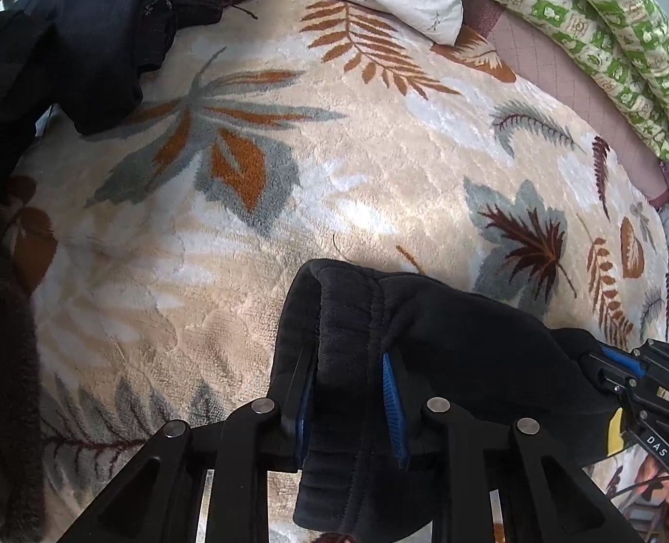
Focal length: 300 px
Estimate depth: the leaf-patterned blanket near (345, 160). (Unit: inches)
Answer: 6.9in.
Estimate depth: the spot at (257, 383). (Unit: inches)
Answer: 5.1in.
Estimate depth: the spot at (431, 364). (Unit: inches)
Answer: 4.9in.
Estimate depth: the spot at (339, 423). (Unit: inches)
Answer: 4.0in.
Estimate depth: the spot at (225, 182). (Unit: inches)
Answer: 5.8in.
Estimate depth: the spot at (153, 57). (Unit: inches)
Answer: 5.0in.
